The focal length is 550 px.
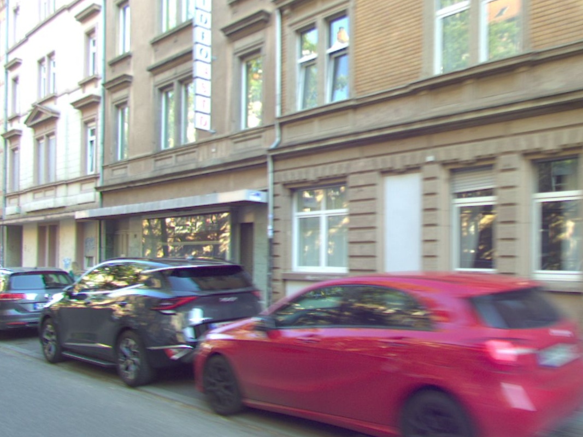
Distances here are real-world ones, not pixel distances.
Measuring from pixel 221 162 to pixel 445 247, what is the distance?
7651 millimetres

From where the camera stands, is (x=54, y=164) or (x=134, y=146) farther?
(x=54, y=164)

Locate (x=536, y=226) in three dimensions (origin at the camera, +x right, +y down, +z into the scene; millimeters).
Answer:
(4175, 124, 8830)

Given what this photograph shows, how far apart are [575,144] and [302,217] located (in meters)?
6.73

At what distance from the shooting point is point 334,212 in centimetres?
1245

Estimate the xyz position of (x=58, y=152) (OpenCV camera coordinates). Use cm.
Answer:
(-944, -261, 2428)

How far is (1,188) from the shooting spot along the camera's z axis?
3015cm

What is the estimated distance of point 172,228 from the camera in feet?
65.4

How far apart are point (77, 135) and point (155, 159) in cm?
652

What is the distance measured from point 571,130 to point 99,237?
17.2 m

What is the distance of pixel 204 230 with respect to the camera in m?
20.8

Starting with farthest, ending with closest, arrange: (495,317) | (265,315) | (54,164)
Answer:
(54,164) → (265,315) → (495,317)

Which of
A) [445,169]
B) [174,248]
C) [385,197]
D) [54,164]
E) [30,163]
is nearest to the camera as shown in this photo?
[445,169]

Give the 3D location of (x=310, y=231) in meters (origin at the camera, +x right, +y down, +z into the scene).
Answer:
(0.51, 0.33, 13.58)

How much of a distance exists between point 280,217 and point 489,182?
5.46 meters

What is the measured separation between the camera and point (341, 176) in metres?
11.9

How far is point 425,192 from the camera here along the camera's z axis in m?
10.2

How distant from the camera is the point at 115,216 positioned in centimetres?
1826

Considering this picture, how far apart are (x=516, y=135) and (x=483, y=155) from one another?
67cm

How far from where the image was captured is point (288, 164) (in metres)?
13.2

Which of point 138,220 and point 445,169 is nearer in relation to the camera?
point 445,169

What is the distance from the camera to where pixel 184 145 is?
686 inches

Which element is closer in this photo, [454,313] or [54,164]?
[454,313]
